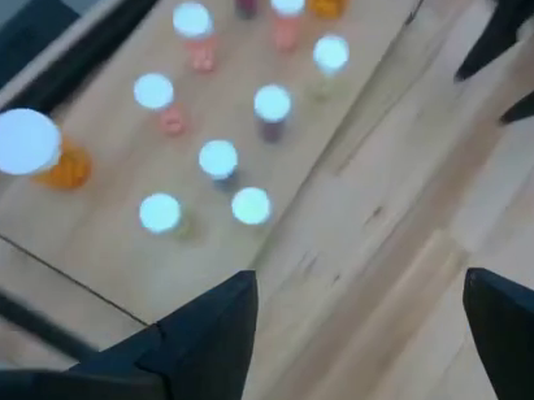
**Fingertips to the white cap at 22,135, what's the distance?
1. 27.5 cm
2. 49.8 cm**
1

